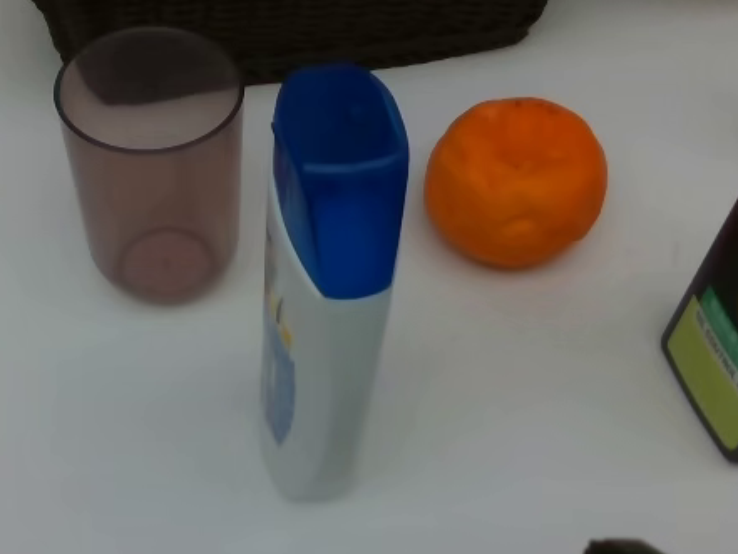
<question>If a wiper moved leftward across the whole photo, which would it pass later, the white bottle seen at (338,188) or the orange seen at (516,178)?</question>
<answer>The white bottle.</answer>
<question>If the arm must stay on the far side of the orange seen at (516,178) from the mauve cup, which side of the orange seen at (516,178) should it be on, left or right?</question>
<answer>Right.</answer>
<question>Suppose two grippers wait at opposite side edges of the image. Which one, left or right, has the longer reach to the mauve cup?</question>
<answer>Right.</answer>
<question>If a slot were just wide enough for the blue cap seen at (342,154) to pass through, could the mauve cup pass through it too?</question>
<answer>No.</answer>
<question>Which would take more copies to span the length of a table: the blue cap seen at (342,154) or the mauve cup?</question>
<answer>The blue cap.</answer>
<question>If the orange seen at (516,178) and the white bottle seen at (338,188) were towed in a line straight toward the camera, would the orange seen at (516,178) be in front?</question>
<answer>No.</answer>
